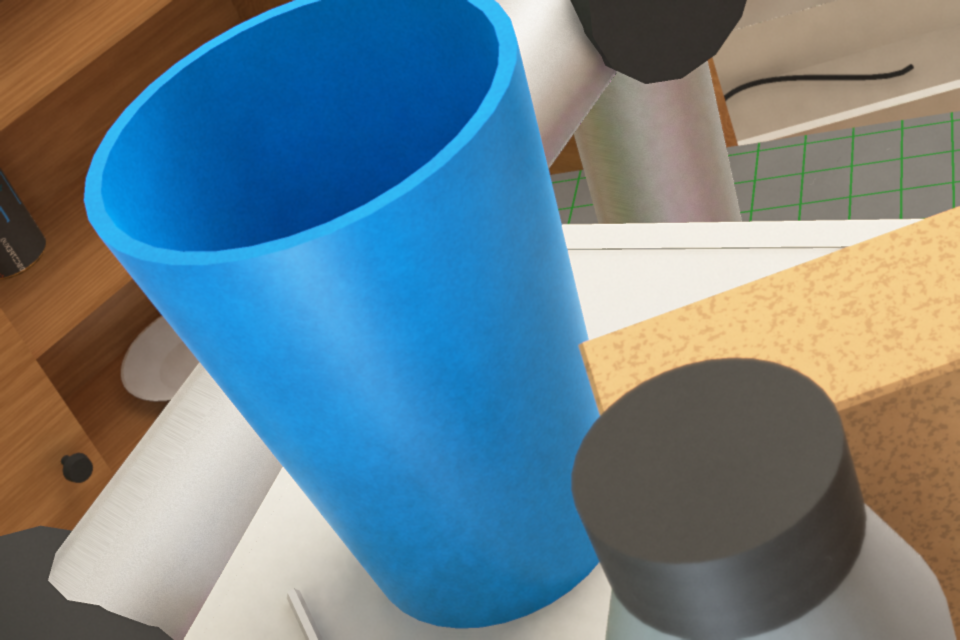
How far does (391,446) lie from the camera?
0.283 m

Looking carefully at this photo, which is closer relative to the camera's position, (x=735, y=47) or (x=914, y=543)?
(x=914, y=543)

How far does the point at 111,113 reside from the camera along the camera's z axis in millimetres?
1730

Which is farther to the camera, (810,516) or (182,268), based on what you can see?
(182,268)

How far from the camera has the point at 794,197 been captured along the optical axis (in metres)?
1.270

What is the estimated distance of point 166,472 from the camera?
552mm

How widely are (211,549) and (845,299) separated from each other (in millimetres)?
351

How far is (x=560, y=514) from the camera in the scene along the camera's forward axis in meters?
0.310

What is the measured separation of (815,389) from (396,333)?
0.307ft

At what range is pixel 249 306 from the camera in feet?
0.853

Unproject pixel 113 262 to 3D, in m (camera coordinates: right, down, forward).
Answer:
(-0.339, -0.053, 1.583)

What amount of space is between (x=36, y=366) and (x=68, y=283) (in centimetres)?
10.6

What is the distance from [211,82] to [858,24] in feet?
5.498

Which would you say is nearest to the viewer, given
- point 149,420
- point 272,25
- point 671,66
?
point 272,25

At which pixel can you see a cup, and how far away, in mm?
(381, 302), 261 mm

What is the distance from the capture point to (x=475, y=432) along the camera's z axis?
286 millimetres

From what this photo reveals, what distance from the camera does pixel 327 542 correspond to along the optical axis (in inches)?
13.94

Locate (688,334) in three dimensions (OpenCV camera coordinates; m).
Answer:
(0.029, 0.002, 0.240)
